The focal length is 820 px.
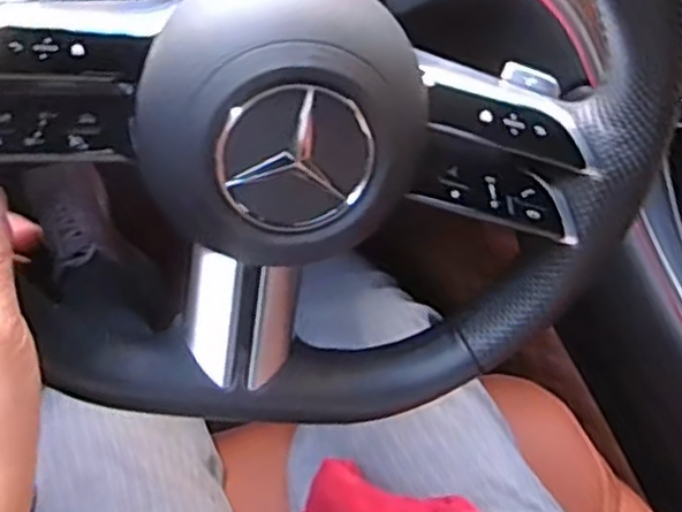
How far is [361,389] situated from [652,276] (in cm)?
27.4

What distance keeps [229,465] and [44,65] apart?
1.454 ft

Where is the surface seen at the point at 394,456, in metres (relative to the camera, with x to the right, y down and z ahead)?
(0.037, 0.142, 0.599)

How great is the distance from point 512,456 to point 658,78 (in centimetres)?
33.2

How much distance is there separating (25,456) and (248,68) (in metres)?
0.20

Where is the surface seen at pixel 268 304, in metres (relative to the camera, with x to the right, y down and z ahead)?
(-0.039, 0.025, 0.432)

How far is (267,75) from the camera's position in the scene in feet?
1.11

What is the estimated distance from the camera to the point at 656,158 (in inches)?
15.80

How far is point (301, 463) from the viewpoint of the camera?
67.4 centimetres

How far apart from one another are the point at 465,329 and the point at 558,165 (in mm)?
102

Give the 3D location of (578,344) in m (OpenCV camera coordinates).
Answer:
(0.219, 0.081, 0.779)

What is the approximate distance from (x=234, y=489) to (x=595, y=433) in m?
0.35

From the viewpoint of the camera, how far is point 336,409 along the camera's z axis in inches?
17.23

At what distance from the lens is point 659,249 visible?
0.59m

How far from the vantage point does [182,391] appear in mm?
416

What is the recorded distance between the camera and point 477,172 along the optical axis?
1.380 ft

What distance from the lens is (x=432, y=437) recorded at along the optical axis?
598 millimetres

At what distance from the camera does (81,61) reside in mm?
349
